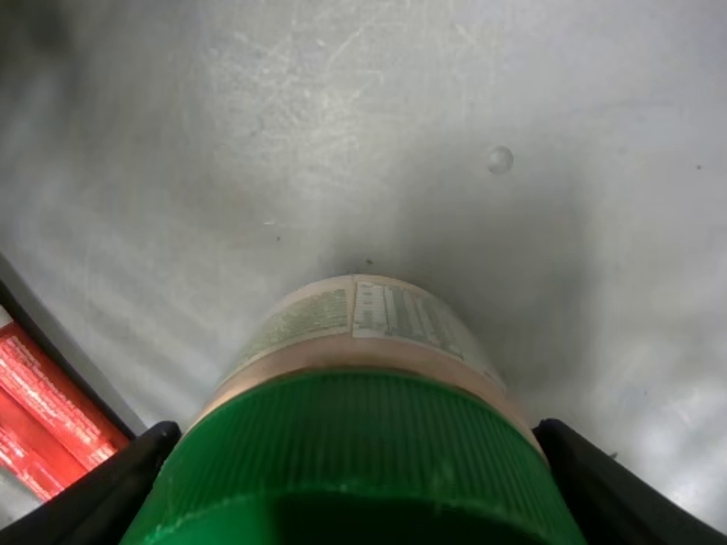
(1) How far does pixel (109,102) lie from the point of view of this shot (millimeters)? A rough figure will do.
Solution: Relative to the camera, pixel (109,102) sits at a depth of 115 millimeters.
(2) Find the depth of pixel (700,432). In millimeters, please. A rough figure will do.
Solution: In camera coordinates, pixel (700,432) has a depth of 136 millimeters.
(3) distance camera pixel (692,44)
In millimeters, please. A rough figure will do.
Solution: The scene depth at pixel (692,44) is 113 millimeters.
